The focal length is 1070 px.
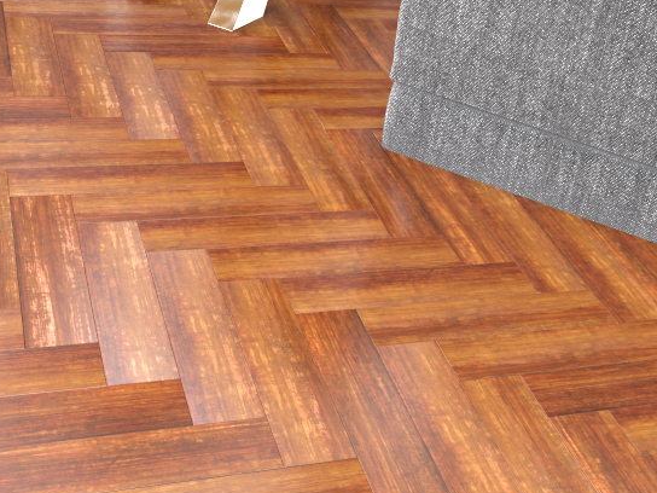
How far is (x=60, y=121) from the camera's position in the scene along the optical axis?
2876 millimetres

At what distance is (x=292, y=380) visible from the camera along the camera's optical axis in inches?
81.4

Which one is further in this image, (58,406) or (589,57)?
(589,57)

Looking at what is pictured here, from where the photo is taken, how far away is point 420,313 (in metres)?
2.30

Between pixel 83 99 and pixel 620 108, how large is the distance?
144cm

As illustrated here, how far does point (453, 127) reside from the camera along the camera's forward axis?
2824mm

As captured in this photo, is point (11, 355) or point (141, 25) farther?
point (141, 25)

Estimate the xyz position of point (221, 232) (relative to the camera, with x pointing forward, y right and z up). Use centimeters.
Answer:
(250, -24, 3)

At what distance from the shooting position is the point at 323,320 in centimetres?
224

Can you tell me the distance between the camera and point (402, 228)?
260cm

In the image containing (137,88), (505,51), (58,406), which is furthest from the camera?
(137,88)

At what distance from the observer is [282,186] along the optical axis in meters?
2.71

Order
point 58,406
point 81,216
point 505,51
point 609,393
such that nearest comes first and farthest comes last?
point 58,406 → point 609,393 → point 81,216 → point 505,51

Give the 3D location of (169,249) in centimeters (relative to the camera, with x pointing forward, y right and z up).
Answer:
(241, -35, -1)

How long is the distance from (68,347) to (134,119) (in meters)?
1.01

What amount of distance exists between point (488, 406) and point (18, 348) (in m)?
0.90

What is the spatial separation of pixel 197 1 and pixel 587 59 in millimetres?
1638

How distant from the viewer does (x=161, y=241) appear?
244 centimetres

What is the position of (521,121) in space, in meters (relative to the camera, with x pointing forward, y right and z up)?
(2.72, 0.49, 0.32)

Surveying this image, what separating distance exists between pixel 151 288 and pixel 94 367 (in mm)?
285

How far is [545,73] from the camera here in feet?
8.64

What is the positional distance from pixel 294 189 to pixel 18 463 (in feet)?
3.65

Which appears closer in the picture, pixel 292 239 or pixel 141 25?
pixel 292 239
